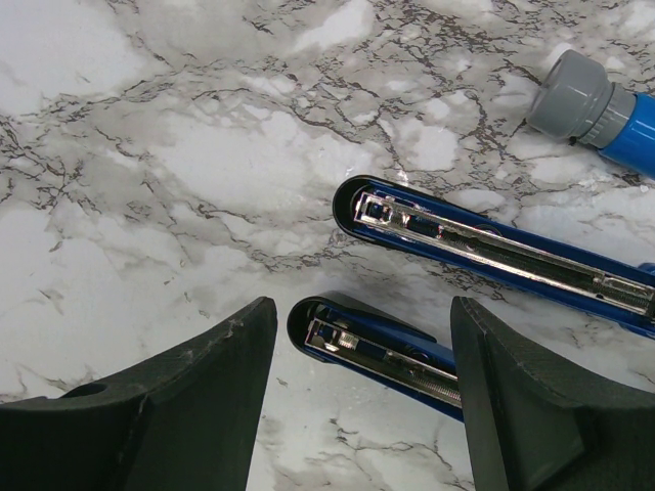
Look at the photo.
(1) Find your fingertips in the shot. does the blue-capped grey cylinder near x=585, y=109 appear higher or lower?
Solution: higher
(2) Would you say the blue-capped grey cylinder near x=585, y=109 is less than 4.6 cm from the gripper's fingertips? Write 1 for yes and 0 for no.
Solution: 0
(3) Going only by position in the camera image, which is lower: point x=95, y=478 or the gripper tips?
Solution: point x=95, y=478
